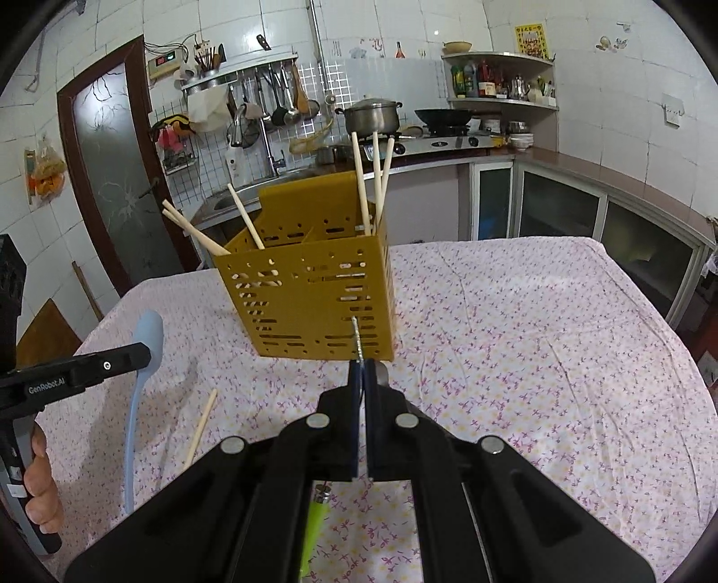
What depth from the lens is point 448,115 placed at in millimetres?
1120

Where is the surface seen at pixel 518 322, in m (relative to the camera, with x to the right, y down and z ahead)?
(0.176, 0.032, 0.271)

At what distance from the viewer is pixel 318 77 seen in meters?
1.133

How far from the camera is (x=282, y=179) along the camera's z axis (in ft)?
3.814

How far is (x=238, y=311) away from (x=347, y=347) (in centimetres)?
11.5

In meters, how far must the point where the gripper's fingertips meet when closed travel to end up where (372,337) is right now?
0.124

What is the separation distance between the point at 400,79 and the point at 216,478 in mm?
1851

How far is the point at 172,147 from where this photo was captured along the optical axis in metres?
1.018

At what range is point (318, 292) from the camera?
0.757ft

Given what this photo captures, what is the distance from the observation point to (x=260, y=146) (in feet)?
4.009

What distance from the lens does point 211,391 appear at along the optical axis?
0.853 feet

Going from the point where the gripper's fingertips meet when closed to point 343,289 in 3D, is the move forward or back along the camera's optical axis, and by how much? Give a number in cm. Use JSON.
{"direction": "forward", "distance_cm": 9.7}

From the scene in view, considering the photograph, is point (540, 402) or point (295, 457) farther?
point (540, 402)

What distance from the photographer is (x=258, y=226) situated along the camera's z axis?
0.928 ft

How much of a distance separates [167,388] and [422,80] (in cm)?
192.0

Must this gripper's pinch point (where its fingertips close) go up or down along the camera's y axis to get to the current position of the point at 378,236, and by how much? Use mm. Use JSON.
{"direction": "up", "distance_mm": 79}

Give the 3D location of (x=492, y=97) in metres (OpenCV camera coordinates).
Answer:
(0.822, -1.218, 1.245)

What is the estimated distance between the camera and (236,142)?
0.929 m

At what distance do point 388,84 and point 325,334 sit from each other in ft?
5.423

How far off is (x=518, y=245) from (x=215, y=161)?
56.90 inches

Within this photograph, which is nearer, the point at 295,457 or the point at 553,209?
the point at 295,457

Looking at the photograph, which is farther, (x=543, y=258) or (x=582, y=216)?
(x=582, y=216)

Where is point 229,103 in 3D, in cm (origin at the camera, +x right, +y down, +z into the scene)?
(-63.9, -93.5, 100.5)

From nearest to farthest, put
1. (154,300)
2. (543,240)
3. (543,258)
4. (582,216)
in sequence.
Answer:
(543,258) → (543,240) → (154,300) → (582,216)

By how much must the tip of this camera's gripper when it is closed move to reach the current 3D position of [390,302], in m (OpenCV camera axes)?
(0.026, -0.029, 0.113)

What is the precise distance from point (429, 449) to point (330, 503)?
152 mm

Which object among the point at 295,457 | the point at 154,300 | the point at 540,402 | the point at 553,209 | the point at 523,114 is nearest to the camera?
the point at 295,457
